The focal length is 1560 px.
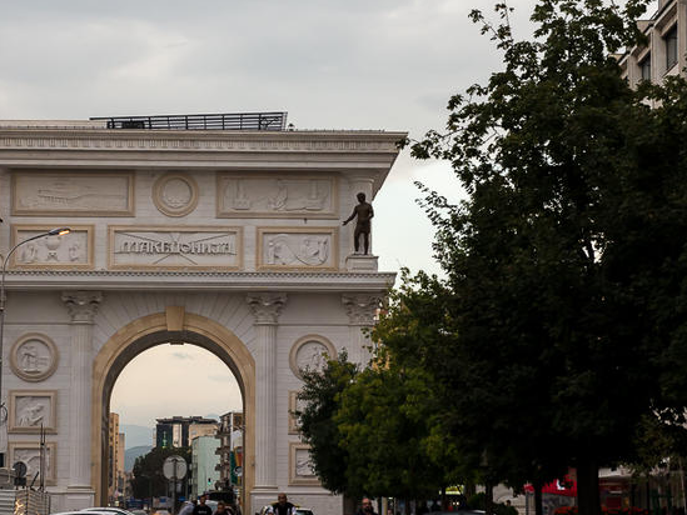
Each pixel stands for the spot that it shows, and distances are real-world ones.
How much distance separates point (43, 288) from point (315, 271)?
1196 cm

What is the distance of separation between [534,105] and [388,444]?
899 inches

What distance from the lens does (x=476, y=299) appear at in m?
30.0

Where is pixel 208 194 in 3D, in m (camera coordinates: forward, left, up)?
(69.35, 6.00, 2.81)

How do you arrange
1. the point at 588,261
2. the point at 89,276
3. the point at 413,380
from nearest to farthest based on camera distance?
1. the point at 588,261
2. the point at 413,380
3. the point at 89,276

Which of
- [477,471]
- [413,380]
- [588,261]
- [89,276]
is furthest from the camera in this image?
[89,276]

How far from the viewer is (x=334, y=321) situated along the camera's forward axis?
230 ft

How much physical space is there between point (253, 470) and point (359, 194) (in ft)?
42.8

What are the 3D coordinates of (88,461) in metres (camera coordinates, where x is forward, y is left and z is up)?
(67.84, 11.13, -8.92)

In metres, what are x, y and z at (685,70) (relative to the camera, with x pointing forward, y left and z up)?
(30.28, -6.55, 3.59)

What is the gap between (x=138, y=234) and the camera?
68.9 m

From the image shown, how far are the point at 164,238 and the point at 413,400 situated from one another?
23942 millimetres

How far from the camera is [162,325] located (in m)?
69.5

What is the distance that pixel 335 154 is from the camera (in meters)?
69.2

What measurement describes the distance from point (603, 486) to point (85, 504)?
21.8m

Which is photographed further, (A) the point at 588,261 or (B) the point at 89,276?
(B) the point at 89,276

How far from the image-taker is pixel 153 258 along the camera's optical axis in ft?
225

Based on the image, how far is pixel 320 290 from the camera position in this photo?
6923 cm

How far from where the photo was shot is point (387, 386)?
51280 millimetres

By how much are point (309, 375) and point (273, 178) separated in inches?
359

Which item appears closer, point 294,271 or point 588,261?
point 588,261

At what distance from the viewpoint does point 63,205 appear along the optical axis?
226ft

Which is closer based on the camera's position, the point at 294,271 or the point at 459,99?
the point at 459,99
